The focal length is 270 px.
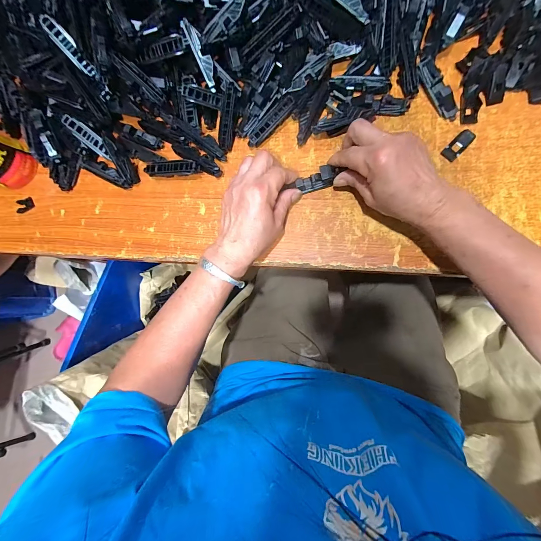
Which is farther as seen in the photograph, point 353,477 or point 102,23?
point 102,23

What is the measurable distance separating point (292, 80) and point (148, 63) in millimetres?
196

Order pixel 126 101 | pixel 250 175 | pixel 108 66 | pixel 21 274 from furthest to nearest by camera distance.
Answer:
pixel 21 274
pixel 126 101
pixel 108 66
pixel 250 175

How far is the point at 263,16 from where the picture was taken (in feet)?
1.053

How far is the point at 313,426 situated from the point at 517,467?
1.549ft

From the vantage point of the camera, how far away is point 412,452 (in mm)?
259

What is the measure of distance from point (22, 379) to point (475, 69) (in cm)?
156.7

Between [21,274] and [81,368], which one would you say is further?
[21,274]

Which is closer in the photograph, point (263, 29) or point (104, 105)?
point (263, 29)

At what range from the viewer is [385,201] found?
28.6 centimetres

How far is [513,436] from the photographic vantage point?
51.6 centimetres

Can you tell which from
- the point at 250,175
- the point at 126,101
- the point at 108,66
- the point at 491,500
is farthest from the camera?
the point at 126,101

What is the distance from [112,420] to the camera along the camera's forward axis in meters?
0.250

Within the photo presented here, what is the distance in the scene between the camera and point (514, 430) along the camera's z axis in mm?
523

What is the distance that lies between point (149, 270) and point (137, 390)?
572mm

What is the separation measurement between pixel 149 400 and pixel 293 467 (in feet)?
0.513

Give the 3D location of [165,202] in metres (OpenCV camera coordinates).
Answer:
(-0.149, -0.096, 0.388)

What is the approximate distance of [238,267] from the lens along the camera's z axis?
0.316m

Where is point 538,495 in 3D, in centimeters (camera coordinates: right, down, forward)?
(42.3, 35.4, 43.2)

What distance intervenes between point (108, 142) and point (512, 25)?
54.1 centimetres

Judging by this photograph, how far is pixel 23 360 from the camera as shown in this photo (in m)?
1.081

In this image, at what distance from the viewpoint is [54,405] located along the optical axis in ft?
1.928

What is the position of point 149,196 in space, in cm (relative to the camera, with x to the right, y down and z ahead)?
(-17.4, -10.6, 39.3)
